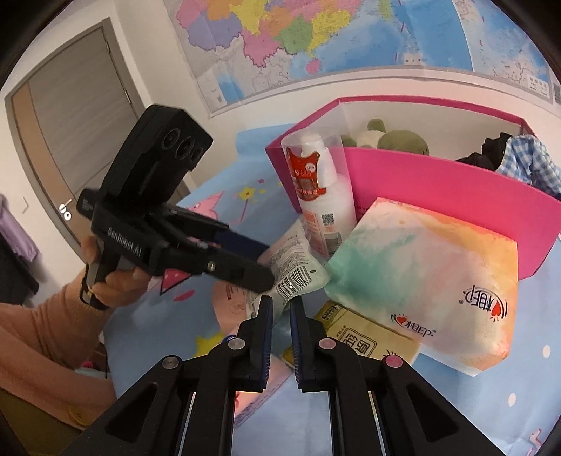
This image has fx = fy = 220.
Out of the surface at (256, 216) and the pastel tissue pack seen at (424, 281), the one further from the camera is the surface at (256, 216).
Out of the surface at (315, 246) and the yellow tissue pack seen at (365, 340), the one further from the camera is the surface at (315, 246).
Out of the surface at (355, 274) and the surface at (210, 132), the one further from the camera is the surface at (210, 132).
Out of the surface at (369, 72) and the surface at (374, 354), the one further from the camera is the surface at (369, 72).
